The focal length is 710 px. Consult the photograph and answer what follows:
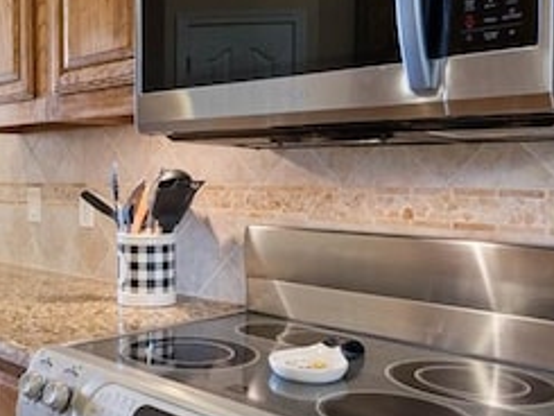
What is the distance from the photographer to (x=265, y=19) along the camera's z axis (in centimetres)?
124

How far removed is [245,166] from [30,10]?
70 centimetres

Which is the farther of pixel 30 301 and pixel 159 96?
pixel 30 301

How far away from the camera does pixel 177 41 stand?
1373mm

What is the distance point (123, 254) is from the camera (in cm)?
169

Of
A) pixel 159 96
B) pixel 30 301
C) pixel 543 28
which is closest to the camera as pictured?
pixel 543 28

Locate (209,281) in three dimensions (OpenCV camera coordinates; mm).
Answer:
(-178, 184, 1815)

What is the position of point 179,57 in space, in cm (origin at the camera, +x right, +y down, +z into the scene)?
(-19, -29, 137)

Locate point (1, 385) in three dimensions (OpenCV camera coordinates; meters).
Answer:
(-0.54, 0.35, 1.35)

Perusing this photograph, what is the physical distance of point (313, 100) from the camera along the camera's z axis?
118cm

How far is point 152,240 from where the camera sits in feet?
5.50

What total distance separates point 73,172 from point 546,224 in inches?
53.5

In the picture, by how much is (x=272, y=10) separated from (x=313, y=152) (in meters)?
0.47

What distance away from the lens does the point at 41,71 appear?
5.77 feet

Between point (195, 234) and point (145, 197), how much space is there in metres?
0.18

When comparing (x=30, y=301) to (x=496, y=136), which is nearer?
(x=496, y=136)

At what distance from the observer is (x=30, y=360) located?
4.11 ft

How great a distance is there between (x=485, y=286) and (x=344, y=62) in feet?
1.63

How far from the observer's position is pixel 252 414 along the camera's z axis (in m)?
0.97

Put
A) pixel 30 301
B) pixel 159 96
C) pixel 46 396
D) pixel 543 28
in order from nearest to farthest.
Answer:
pixel 543 28, pixel 46 396, pixel 159 96, pixel 30 301

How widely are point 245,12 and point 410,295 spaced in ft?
2.04

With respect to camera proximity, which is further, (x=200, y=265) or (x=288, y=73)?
(x=200, y=265)

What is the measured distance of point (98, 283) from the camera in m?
2.03
